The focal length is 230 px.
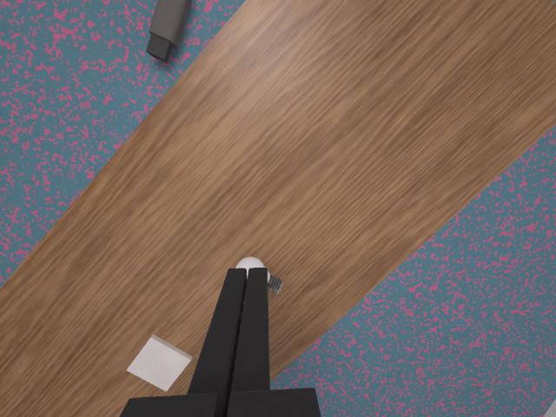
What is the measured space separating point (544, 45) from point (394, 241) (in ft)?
0.677

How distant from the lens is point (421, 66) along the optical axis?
196 millimetres

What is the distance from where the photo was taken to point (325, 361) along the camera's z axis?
0.250m

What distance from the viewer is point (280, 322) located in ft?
0.778

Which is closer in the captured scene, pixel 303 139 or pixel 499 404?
pixel 303 139

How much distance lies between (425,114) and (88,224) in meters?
0.314

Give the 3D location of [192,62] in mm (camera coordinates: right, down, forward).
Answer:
(-69, -118, 188)

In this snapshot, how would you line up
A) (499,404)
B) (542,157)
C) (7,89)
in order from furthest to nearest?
(499,404), (542,157), (7,89)

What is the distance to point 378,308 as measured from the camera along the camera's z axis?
241 millimetres

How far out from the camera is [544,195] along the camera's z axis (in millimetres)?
225

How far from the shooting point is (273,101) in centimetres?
19.6

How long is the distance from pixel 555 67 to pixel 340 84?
188 mm

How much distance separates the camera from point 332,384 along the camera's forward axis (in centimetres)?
25.6

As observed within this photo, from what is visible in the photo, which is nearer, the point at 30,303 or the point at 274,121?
the point at 274,121

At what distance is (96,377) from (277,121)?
31.2 cm

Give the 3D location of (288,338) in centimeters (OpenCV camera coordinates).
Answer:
(1.1, 13.4, 24.1)

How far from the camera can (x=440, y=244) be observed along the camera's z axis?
0.230 metres
